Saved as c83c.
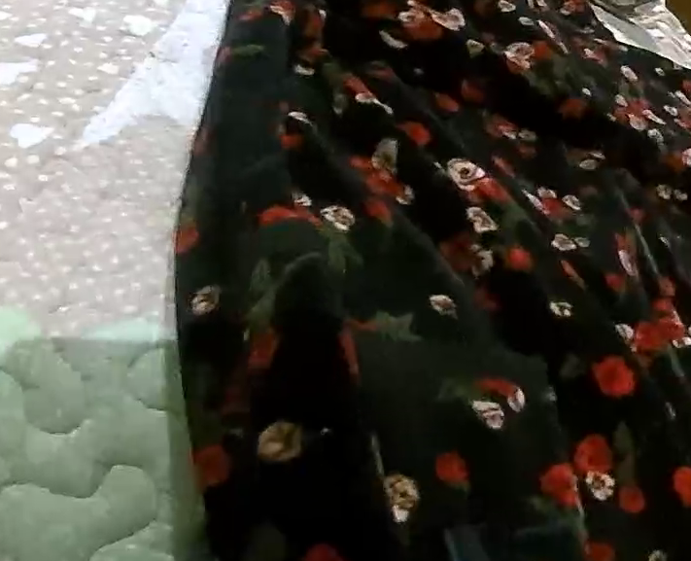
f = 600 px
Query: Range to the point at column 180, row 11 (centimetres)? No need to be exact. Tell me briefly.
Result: Looks like 27 cm.
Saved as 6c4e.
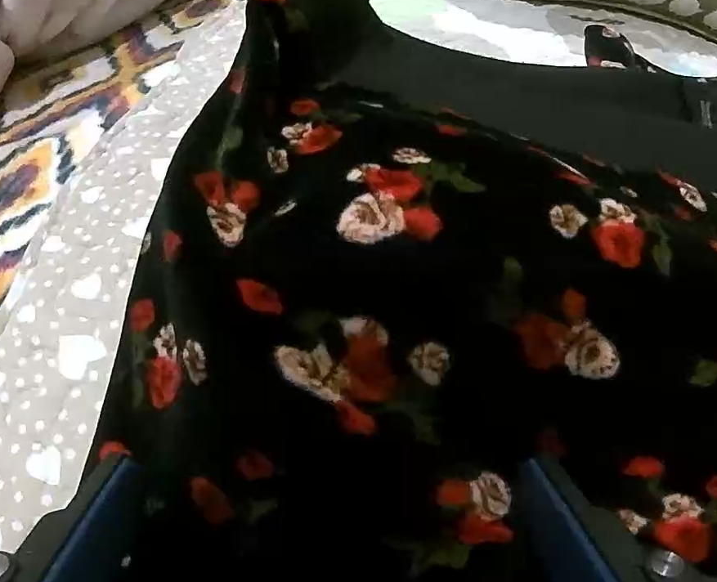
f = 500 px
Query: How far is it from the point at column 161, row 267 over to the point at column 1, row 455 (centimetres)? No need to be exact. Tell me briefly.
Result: About 9 cm apart.
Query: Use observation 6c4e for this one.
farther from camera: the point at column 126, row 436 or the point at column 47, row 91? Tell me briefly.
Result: The more distant is the point at column 47, row 91.
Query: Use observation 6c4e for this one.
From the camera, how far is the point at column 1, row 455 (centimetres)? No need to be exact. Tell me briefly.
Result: That's 13 cm.
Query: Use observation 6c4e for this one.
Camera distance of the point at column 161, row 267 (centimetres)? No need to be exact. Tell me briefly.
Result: About 12 cm.
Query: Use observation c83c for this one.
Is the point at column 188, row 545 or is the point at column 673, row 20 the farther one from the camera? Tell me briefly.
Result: The point at column 673, row 20 sits farther back.
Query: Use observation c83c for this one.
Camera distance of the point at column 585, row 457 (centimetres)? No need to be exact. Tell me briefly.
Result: The point at column 585, row 457 sits about 17 cm away.
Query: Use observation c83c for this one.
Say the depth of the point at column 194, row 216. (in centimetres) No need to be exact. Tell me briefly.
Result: It's roughly 16 cm from the lens.
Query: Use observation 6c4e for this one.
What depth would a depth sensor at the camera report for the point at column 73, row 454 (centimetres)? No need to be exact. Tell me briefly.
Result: Close to 13 cm.
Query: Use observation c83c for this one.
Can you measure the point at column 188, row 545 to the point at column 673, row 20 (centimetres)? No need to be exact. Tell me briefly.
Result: ~138 cm
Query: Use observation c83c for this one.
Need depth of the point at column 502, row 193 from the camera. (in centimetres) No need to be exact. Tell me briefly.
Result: I'd estimate 22 cm.
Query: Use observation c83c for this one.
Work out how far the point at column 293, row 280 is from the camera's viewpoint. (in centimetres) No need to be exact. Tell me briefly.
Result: Looks like 13 cm.
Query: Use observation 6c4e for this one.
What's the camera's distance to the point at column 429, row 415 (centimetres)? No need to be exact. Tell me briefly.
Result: 11 cm.
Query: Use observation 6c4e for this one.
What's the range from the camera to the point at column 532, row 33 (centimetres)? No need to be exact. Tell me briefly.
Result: About 34 cm from the camera.
